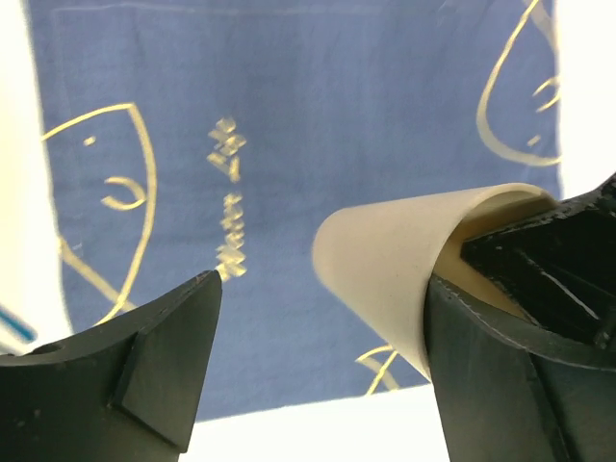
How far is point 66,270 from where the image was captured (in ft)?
1.123

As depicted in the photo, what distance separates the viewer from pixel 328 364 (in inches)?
15.48

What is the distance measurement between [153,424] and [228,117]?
0.316m

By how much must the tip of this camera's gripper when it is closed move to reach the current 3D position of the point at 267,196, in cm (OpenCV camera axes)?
(-4.6, -5.3, 22.2)

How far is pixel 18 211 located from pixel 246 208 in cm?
20.3

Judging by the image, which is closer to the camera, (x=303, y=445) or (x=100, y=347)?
(x=100, y=347)

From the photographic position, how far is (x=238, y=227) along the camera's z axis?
0.367 meters

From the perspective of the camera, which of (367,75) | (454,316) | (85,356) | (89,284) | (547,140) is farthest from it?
(547,140)

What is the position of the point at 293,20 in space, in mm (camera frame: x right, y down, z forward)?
(-20, -207, 367)

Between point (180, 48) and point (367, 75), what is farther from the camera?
point (367, 75)

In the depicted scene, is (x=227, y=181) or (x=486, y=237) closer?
(x=486, y=237)

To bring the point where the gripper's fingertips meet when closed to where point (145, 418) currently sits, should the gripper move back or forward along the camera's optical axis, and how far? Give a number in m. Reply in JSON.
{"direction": "back", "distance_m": 0.062}

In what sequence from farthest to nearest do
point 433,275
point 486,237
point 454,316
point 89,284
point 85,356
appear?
1. point 89,284
2. point 486,237
3. point 433,275
4. point 454,316
5. point 85,356

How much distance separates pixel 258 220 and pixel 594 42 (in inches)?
17.36

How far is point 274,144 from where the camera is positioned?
1.216ft

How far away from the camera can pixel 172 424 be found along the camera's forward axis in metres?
0.102

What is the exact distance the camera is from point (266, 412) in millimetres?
386

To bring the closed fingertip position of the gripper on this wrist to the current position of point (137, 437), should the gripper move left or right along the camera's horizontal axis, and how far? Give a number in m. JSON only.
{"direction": "left", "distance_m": 0.040}

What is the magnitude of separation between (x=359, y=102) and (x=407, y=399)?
1.067 feet

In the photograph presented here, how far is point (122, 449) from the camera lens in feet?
0.258

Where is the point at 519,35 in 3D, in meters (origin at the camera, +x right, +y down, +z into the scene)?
(0.231, -0.220, 0.416)

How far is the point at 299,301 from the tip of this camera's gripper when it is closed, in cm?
24.1

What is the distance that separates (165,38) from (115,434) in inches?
14.25

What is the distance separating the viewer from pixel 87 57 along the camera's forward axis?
0.335m

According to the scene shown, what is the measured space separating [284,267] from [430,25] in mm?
297

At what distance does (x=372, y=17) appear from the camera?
1.255 ft

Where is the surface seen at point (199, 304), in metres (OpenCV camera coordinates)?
(-0.038, 0.024, 0.125)
